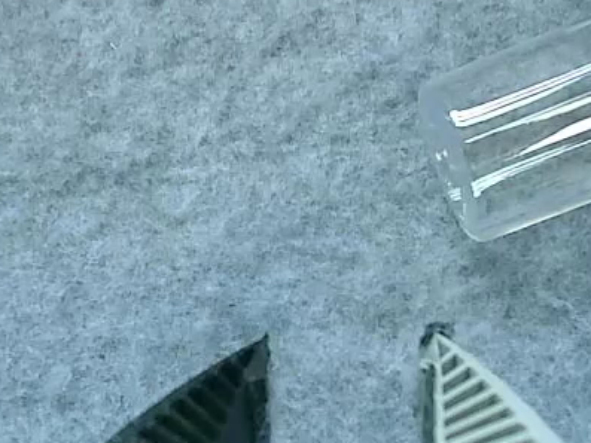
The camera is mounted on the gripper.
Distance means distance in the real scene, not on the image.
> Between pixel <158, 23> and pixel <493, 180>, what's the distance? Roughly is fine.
11 centimeters
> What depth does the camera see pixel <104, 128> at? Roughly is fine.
21 centimeters
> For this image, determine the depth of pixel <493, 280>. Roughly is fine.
18 centimeters
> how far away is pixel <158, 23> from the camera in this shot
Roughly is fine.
21 centimeters
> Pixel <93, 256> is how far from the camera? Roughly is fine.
20 centimeters
